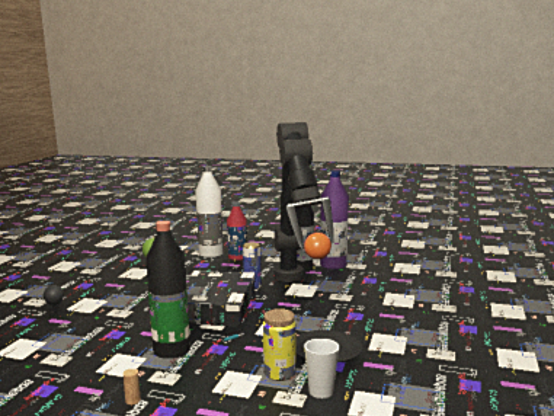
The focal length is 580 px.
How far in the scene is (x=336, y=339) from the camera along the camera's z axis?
1.377 meters

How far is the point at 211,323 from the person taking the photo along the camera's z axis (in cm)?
147.3

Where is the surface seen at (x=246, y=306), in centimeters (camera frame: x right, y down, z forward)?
(-8.3, 26.7, 156.2)

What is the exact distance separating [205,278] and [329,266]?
1.488 feet

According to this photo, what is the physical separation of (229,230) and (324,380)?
3.051 feet

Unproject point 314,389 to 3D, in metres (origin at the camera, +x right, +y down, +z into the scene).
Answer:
(0.075, 0.360, 1.140)

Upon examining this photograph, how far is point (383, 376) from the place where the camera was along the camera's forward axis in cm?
122.9

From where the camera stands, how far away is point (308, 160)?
1580 millimetres

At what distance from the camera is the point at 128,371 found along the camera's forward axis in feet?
3.664

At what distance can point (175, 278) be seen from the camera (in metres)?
1.264

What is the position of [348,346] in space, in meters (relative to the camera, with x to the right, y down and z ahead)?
(0.165, 0.323, 1.342)

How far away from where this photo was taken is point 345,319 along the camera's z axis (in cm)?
151.1

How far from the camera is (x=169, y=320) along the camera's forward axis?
4.197ft

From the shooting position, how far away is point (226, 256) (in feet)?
6.657
